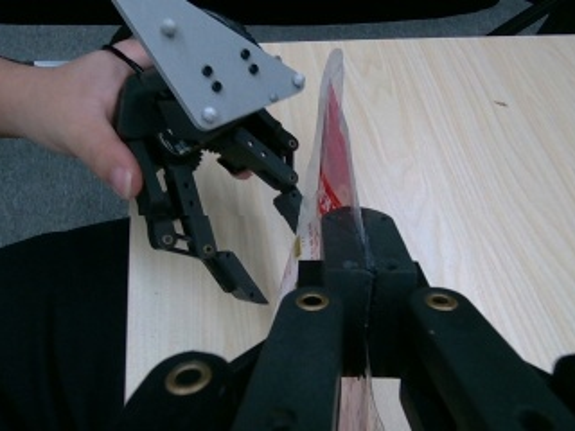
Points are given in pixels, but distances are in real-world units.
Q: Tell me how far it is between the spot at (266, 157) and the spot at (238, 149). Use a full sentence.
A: The spot at (266, 157) and the spot at (238, 149) are 18 mm apart.
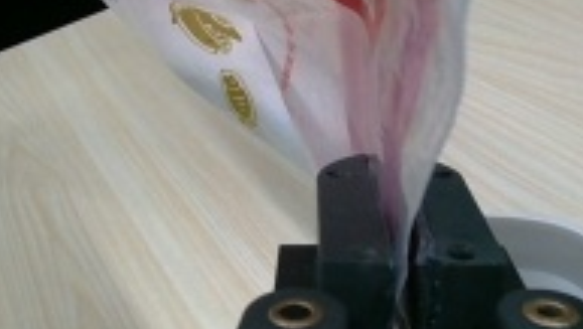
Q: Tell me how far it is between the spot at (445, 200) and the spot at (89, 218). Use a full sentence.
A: The spot at (445, 200) and the spot at (89, 218) are 292 mm apart.
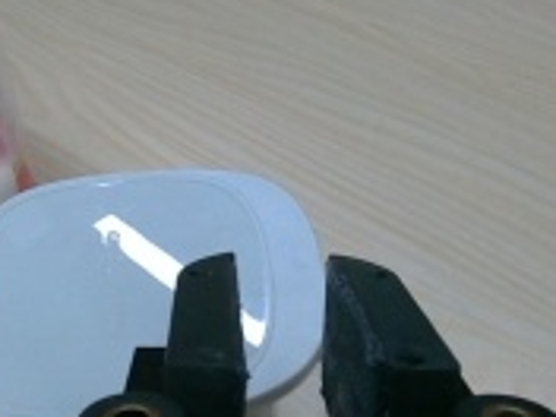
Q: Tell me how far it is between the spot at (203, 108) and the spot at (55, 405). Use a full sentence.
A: The spot at (203, 108) and the spot at (55, 405) are 265 mm apart.
